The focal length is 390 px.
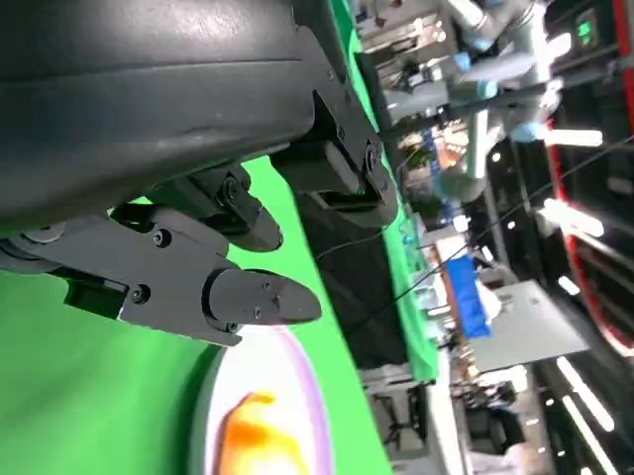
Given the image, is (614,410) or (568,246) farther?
(568,246)

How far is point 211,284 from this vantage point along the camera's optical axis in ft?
0.33

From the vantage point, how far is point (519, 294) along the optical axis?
157.9cm

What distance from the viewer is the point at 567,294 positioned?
567.0 cm

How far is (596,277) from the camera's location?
5.45m

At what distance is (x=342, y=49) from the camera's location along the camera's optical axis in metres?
0.92

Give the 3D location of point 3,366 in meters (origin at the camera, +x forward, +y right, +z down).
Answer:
(0.147, -0.121, 0.049)

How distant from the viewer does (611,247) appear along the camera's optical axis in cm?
502.3

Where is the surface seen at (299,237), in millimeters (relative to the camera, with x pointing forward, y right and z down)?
(536, -31, -3)

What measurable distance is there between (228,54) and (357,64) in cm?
107.4

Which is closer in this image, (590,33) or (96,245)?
(96,245)

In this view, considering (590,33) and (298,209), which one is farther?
(590,33)

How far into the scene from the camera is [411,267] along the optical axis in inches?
43.12

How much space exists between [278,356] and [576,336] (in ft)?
4.20

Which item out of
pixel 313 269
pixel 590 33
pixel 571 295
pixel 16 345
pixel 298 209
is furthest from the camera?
pixel 571 295

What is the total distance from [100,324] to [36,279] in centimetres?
3.8

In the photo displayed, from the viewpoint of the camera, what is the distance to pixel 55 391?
16.3 cm

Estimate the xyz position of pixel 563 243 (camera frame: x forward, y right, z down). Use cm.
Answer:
(574.5, 357.2, 7.5)

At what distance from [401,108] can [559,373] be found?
16.764 ft

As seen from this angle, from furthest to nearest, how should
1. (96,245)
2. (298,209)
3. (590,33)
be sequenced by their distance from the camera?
1. (590,33)
2. (298,209)
3. (96,245)

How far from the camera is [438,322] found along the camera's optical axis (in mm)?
1072

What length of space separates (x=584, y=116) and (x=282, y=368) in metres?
6.08

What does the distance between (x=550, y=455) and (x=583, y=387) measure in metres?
1.00
